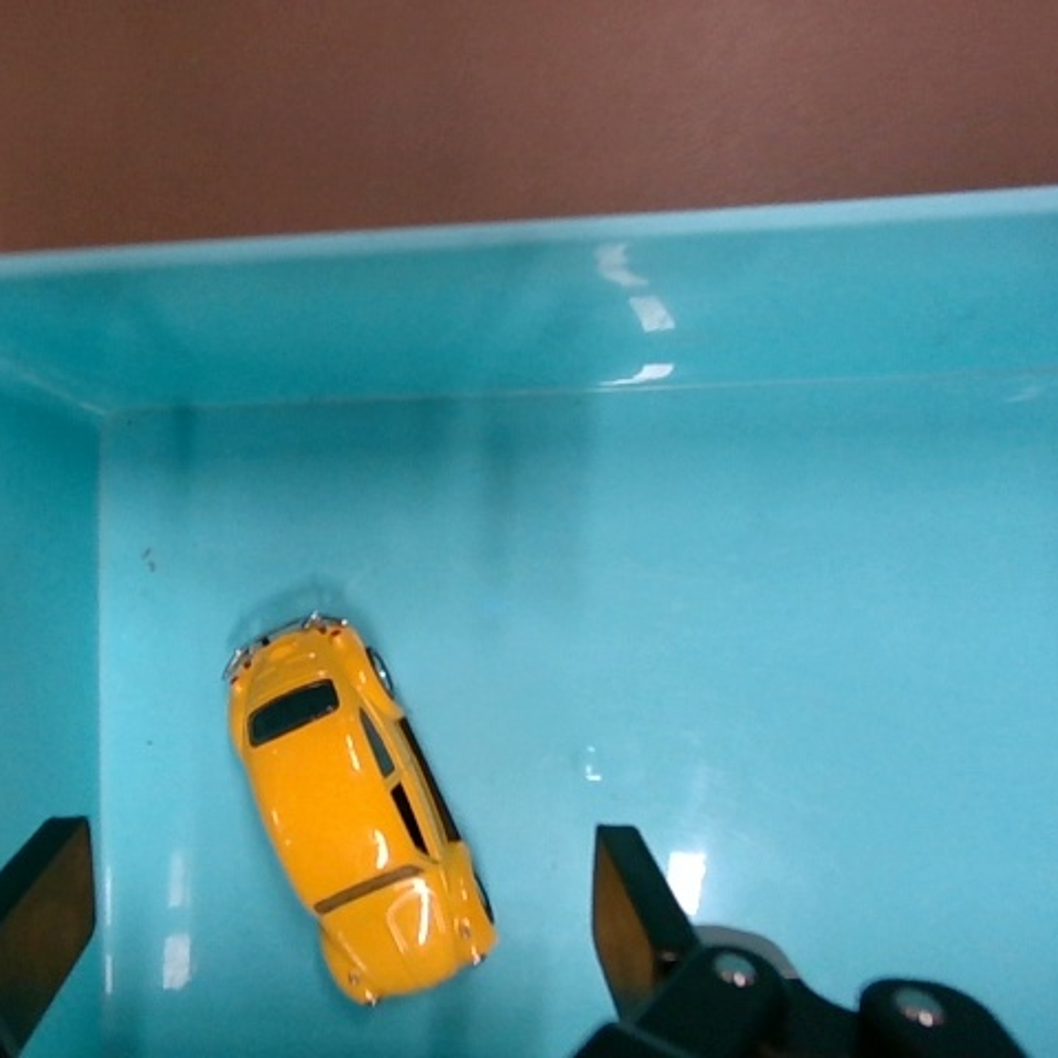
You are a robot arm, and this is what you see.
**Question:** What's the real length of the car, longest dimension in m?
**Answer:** 0.103 m end to end.

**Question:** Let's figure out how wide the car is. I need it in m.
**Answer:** Just about 0.047 m.

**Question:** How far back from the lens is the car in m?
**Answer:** Approximately 0.222 m.

